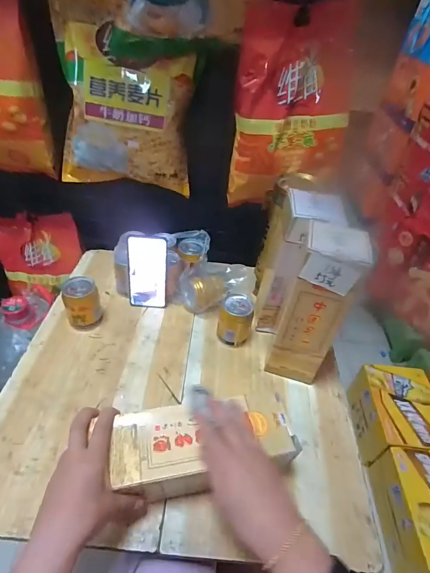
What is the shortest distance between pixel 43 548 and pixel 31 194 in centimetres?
79.5

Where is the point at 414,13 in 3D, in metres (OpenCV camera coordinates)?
(0.890, -1.221, 1.501)

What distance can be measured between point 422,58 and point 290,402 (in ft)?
5.216

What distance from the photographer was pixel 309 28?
1.892ft

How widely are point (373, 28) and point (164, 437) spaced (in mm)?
1997

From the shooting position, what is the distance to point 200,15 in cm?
53.4

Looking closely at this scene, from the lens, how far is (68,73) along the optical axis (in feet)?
2.048

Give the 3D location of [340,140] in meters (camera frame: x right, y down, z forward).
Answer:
(0.261, -0.303, 0.698)

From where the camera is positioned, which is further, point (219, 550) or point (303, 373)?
point (303, 373)

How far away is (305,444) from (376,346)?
3.412 ft

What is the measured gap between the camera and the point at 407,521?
0.840 meters

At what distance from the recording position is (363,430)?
1.081m

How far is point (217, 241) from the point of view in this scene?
3.315 ft

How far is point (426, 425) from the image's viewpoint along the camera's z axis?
1.011m

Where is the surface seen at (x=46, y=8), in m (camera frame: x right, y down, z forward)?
(-0.288, -0.475, 0.578)

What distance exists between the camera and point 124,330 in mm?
678

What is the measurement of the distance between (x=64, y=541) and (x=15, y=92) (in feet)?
2.354

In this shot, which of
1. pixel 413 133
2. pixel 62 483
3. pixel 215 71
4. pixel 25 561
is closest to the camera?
pixel 25 561

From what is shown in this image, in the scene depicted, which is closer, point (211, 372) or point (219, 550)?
point (219, 550)

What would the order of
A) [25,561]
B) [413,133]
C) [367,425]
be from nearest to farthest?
[25,561] → [367,425] → [413,133]

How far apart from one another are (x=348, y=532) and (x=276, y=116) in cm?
67.0

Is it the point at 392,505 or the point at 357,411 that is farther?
the point at 357,411

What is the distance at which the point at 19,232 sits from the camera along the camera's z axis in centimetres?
88.8
